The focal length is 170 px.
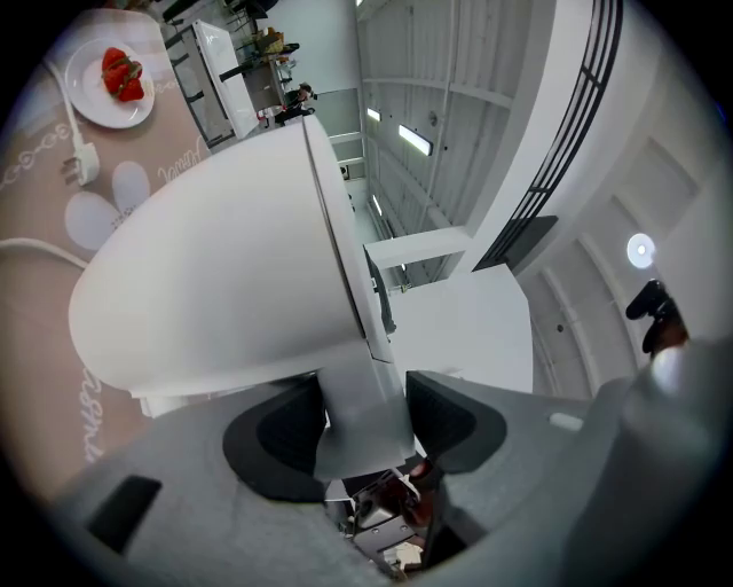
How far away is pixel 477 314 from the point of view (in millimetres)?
2474

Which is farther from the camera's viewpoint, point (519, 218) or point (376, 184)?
point (376, 184)

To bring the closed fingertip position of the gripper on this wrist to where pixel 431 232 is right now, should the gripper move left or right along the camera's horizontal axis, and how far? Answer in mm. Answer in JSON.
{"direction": "right", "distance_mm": 747}

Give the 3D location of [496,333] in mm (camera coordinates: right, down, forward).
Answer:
(2049, 670, 2327)

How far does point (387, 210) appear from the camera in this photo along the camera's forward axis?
545.7 centimetres

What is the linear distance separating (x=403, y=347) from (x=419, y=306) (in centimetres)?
68.3

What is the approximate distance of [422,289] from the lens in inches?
107.08

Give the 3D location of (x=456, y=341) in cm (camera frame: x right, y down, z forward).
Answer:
(132.2, 74.5, 233.9)

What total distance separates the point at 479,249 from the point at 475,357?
155.6 centimetres

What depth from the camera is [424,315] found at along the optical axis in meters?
2.531

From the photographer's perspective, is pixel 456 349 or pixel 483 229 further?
pixel 456 349

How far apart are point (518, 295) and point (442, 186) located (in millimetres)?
2349

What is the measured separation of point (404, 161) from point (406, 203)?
1.006 meters

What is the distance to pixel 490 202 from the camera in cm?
140.1

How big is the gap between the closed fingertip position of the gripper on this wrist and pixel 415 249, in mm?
1830

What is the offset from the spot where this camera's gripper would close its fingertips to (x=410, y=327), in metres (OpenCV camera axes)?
(0.634, 0.485, 2.360)

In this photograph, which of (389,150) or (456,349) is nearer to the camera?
(456,349)

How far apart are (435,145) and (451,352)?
314.4 cm

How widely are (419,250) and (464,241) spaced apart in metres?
0.614

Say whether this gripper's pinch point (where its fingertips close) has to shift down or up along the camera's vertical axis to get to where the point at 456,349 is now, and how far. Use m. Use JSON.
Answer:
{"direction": "down", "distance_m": 0.799}

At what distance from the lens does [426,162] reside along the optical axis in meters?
2.595

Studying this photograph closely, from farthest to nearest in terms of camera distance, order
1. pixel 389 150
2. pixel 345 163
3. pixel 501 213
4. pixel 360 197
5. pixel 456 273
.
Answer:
pixel 360 197
pixel 345 163
pixel 389 150
pixel 456 273
pixel 501 213

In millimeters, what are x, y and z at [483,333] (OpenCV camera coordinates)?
(1812, 657, 2347)

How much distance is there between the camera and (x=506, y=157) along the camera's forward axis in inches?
39.80

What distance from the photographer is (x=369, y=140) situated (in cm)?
446.9

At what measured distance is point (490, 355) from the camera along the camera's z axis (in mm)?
2196

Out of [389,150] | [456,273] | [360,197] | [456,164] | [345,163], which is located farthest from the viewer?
[360,197]
